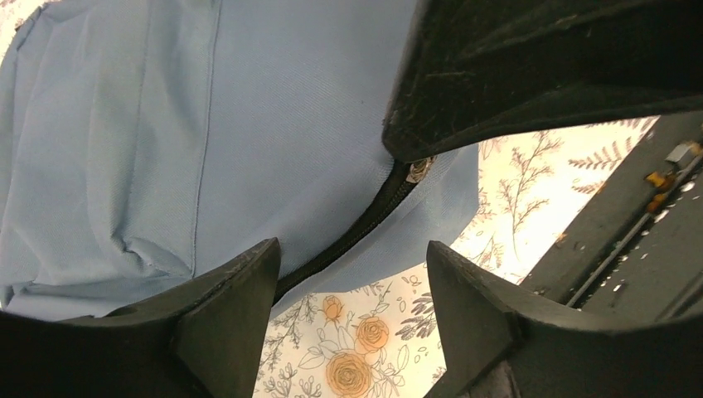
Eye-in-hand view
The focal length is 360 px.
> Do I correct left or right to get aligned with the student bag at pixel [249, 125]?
left
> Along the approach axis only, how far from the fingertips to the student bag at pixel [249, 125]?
9.2cm
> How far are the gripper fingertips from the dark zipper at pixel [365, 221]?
1.5cm
